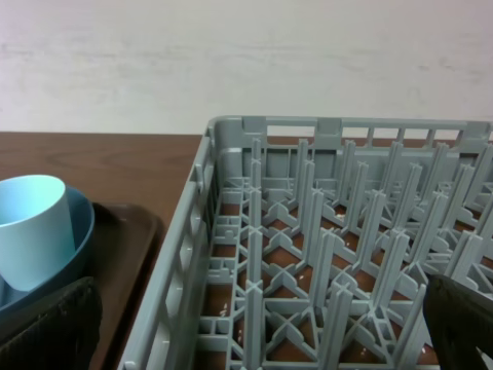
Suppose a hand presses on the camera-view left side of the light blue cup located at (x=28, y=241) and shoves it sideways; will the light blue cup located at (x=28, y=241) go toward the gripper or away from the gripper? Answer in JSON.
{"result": "toward the gripper"}
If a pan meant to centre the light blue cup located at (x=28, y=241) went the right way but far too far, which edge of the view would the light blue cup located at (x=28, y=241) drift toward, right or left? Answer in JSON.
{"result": "right"}
